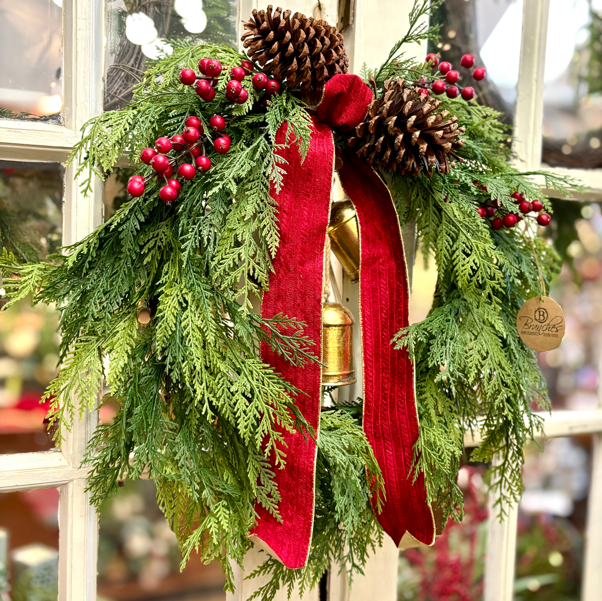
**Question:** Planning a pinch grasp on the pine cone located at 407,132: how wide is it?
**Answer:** 8.0 cm.

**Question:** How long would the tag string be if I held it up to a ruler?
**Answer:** 8.2 cm.

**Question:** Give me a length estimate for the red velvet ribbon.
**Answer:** 45.6 cm.

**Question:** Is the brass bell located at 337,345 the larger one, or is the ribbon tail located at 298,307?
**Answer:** The ribbon tail.

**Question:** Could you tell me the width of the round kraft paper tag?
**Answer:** 4.8 cm.

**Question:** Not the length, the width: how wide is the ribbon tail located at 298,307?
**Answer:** 5.4 cm.

